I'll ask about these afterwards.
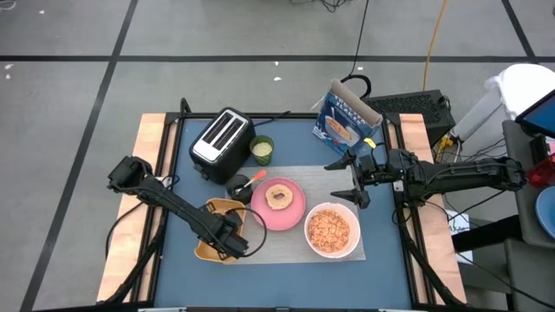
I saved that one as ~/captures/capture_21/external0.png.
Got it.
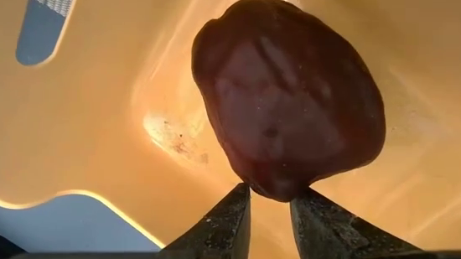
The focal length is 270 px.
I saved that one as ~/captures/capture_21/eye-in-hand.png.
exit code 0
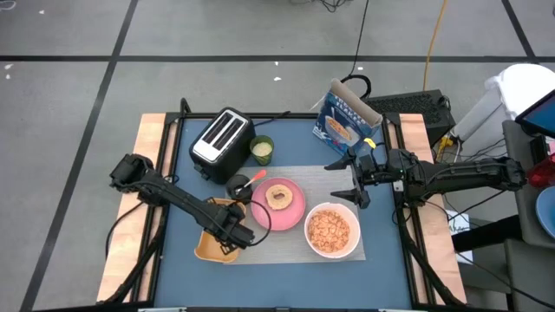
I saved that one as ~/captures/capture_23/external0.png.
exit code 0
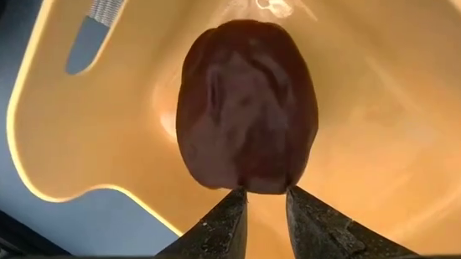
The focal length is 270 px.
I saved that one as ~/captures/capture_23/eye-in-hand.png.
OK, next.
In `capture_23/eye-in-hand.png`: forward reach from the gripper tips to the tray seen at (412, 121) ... 4 centimeters.
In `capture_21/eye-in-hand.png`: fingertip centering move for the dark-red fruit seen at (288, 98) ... 0 centimeters right, 4 centimeters up.
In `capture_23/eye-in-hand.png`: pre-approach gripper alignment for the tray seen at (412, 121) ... 8 centimeters right, 2 centimeters up.
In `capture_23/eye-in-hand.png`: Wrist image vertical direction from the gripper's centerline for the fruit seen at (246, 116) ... Up.
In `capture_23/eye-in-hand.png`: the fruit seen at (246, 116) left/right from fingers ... 1 centimeter left.
